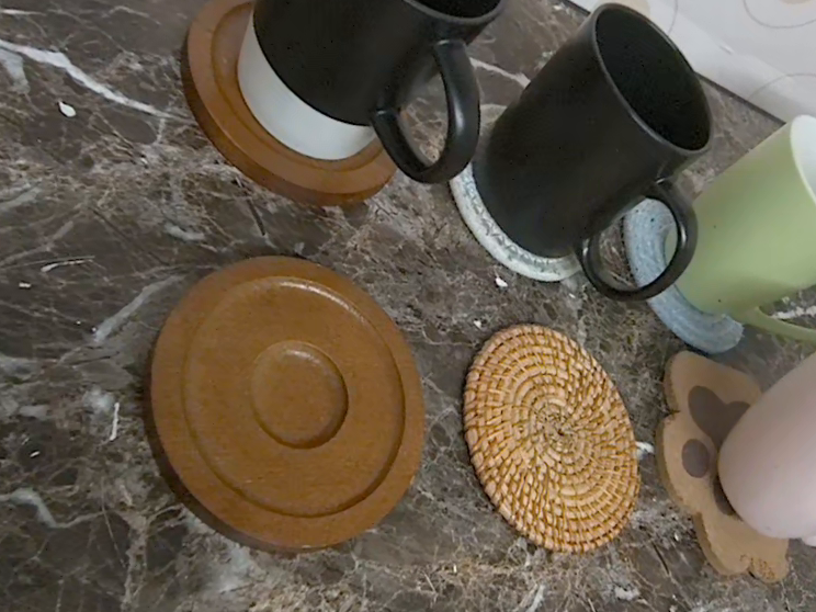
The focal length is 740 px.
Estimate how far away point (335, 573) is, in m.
0.274
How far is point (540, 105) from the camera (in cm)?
35.6
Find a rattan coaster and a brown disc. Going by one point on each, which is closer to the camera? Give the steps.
Rattan coaster: at (551, 439), depth ≈ 35.4 cm
Brown disc: at (287, 384), depth ≈ 28.6 cm
Compare the depths: 28.6 < 35.4
Answer: brown disc
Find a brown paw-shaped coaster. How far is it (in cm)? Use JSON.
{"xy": [712, 394], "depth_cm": 44.1}
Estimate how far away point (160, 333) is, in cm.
26.0
